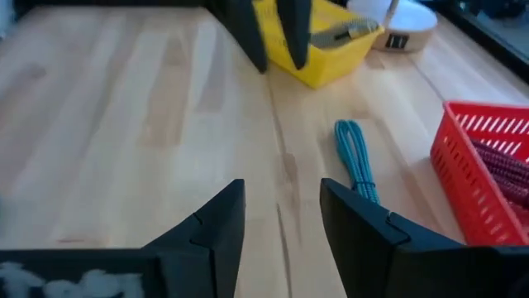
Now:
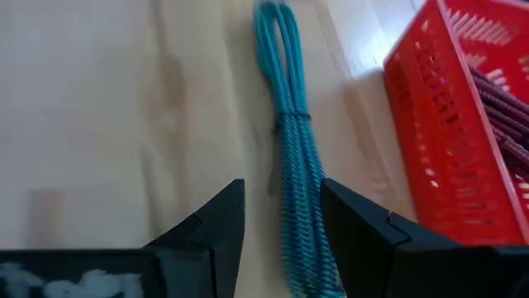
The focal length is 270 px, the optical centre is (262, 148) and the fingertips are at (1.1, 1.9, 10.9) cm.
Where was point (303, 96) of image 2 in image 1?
[369, 172]
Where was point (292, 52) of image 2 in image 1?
[359, 146]
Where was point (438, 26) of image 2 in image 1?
[451, 124]
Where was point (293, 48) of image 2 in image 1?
[360, 144]
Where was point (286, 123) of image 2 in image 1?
[359, 189]
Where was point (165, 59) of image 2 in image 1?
[284, 156]
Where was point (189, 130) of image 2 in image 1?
[301, 194]
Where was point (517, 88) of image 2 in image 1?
out of view
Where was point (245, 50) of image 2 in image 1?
[331, 150]
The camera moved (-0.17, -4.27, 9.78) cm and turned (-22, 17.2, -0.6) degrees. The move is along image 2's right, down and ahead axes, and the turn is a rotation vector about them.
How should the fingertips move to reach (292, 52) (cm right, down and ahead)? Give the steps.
In image 1: (359, 146)
Lens distortion: small
With the camera's turn undone = (359, 146) rotated by (22, -17.2, 0.6) degrees = (278, 40)
Shift in x = 278 - 292 = -14 px
Pixels from centre = 278 - 262 = 16 px
Depth = (focal length * move right - pixels from centre * move ahead) / shift = (270 * (-0.17) - 16 * 9.78) / (-14) = (-45.9 - 156.48) / (-14) = -202.38 / (-14) = 14.5 cm
Right of the camera = (x - centre x) * depth / focal length = (292 - 262) * 14.5 / 270 = 1.6 cm
Down from the camera = (y - centre y) * depth / focal length = (52 - 148) * 14.5 / 270 = -5.2 cm
From the fingertips = (right, down, depth) - fingertips = (1.6, -5.2, 14.5) - (1.1, 1.9, 10.9) = (0.5, -7.1, 3.6) cm
Would the fingertips close on that exact spot? no
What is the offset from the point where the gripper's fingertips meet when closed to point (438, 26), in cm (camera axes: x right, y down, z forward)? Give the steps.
In image 1: (451, 124)
Lens distortion: small
With the camera's turn undone = (451, 124) rotated by (22, -17.2, 0.6) degrees = (361, 24)
Shift in x = 361 - 438 = -77 px
Pixels from centre = 361 - 262 = 99 px
Depth = (focal length * move right - pixels from centre * move ahead) / shift = (270 * (-0.17) - 99 * 9.78) / (-77) = (-45.9 - 968.22) / (-77) = -1014.12 / (-77) = 13.2 cm
Right of the camera ≈ 8.8 cm
Down from the camera ≈ -6.0 cm
From the fingertips = (right, down, depth) - fingertips = (8.8, -6.0, 13.2) - (1.1, 1.9, 10.9) = (7.7, -7.9, 2.3) cm
Would the fingertips close on that exact spot? no
